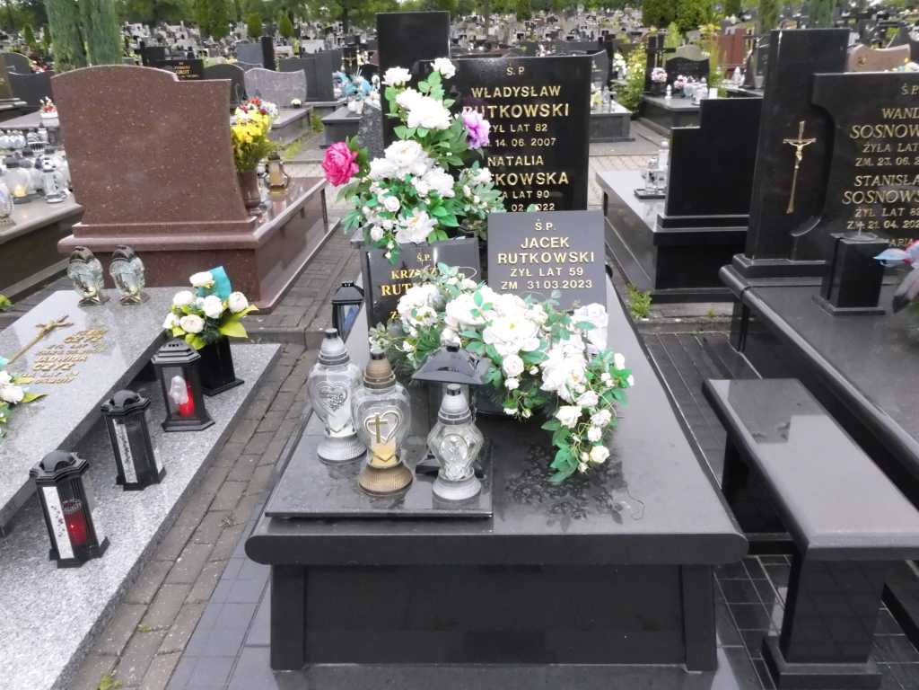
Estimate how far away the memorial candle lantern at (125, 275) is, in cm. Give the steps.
Opposite edges: (117, 247), (140, 302)
Physical size ≈ 29.1 cm
Apparent size = sqrt((140 - 117)^2 + (302 - 247)^2) = 60 px
Focal length ≈ 740 px
Distance from the camera = focal length * physical size / apparent size = 740 * 29.1 / 60 = 358.9 cm
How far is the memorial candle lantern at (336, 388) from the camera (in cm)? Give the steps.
Opposite edges: (332, 328), (338, 463)
Physical size ≈ 35.9 cm
Apparent size = sqrt((338 - 332)^2 + (463 - 328)^2) = 135 px
Distance from the camera = focal length * physical size / apparent size = 740 * 35.9 / 135 = 196.8 cm
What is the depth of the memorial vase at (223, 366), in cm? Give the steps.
Opposite edges: (208, 343), (224, 391)
Physical size ≈ 24.8 cm
Apparent size = sqrt((224 - 208)^2 + (391 - 343)^2) = 51 px
Distance from the camera = focal length * physical size / apparent size = 740 * 24.8 / 51 = 359.8 cm
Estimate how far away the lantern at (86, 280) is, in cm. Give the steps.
Opposite edges: (81, 246), (90, 306)
Physical size ≈ 29.2 cm
Apparent size = sqrt((90 - 81)^2 + (306 - 246)^2) = 61 px
Distance from the camera = focal length * physical size / apparent size = 740 * 29.2 / 61 = 354.2 cm
